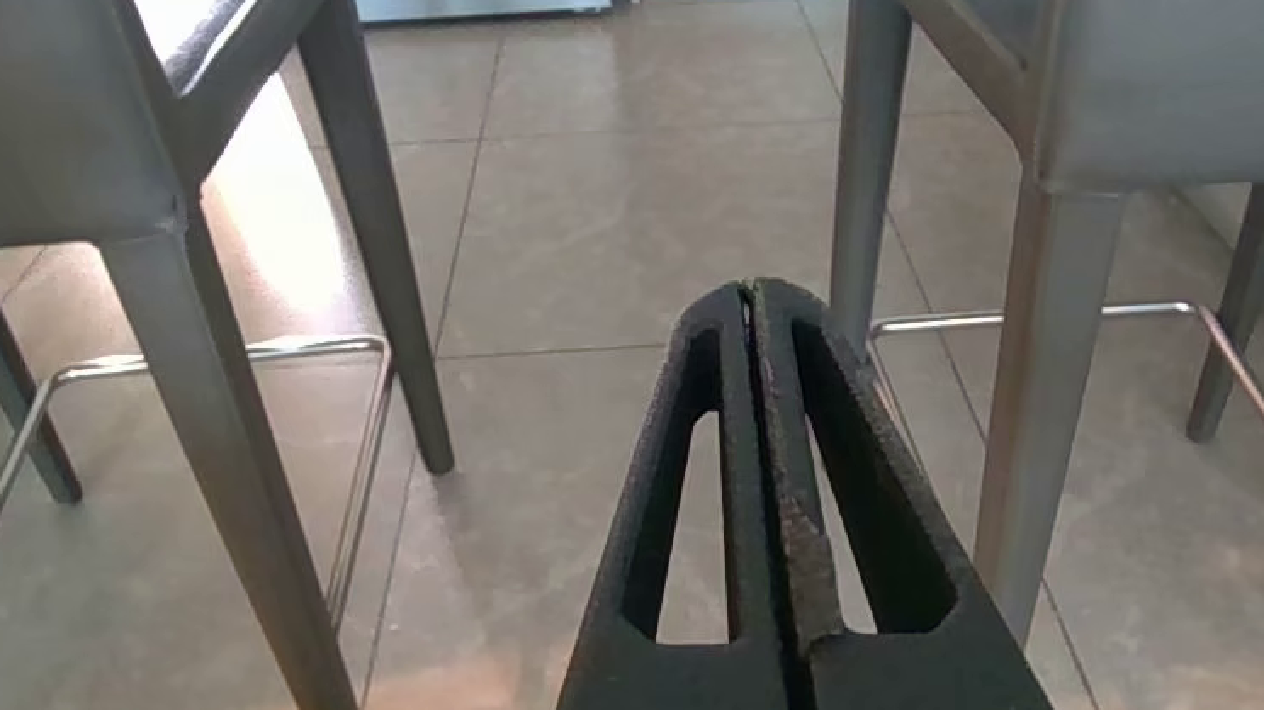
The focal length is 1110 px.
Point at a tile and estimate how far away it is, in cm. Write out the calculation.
Location: (690, 61)
Endpoints: (498, 72), (819, 55)
Span in pixels = √((819 − 498)² + (72 − 55)²) = 321 px
Actual span ≈ 56.7 cm
Depth = focal length × actual span / span in pixels = 1110 × 56.7 / 321 = 196.1 cm
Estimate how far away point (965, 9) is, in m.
0.584
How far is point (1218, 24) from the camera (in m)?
0.445
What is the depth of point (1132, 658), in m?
0.912
